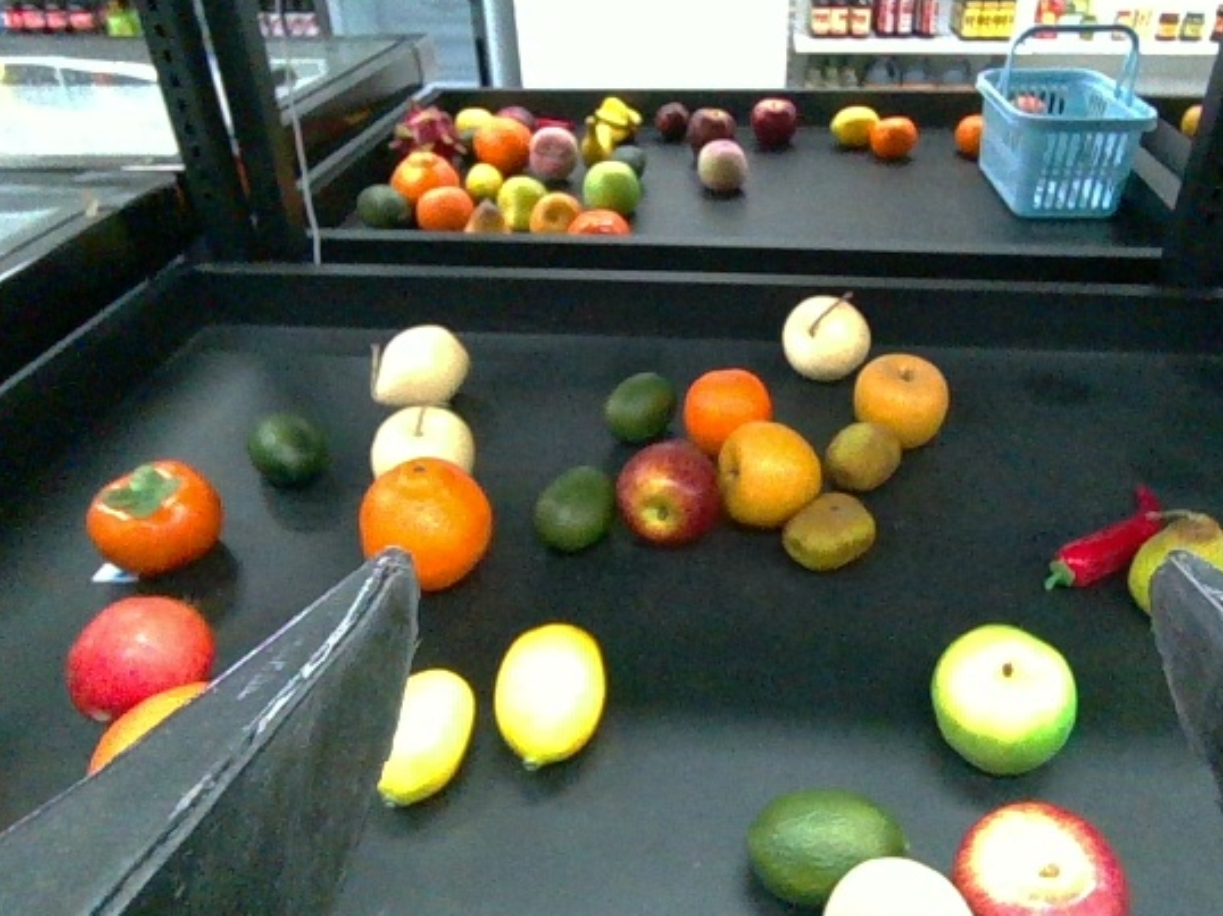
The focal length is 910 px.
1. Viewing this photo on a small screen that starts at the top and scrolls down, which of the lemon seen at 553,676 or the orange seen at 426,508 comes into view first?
the orange
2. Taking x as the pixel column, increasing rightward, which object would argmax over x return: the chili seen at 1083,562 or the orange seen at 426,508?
the chili
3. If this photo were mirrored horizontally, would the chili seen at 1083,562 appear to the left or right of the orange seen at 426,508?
left
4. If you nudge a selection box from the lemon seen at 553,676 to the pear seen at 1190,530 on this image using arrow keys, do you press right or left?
right
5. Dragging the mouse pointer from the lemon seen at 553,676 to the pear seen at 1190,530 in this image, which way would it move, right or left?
right
